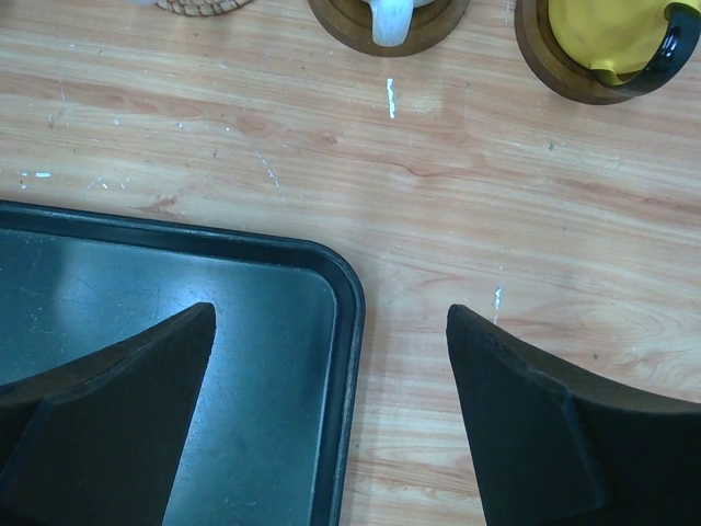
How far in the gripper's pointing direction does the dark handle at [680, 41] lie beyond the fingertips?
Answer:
Roughly 4.6 inches ahead of the tips.
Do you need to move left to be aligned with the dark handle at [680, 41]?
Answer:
no
